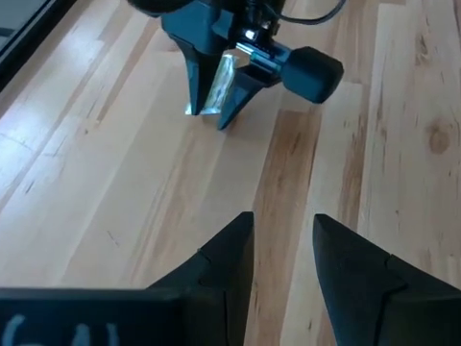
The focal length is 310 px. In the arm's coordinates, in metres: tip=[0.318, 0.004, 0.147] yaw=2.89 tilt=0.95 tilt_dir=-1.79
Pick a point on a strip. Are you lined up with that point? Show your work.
Strip: pixel (223, 82)
Spot straight below the gripper: (284, 312)
Offset right in the image ≈ -0.054 m
Offset up in the image ≈ 0.210 m
Image right, in the arm's axes = (cos(yaw), sin(yaw)) = (cos(2.89), sin(2.89)) = (-0.969, 0.249)
Image up, in the arm's axes = (-sin(yaw), cos(yaw)) = (-0.249, -0.969)
Move = offset right * image right + offset up * image up = -0.054 * (-0.969, 0.249) + 0.210 * (-0.249, -0.969) = (0.000, -0.217) m
New position = tip + move = (0.318, 0.004) + (0.000, -0.217) = (0.318, -0.213) m
Length of the move = sqrt(0.000^2 + (-0.217)^2) = 0.217 m
Lined up (within 0.02 m)? 0.217 >= 0.02, so no
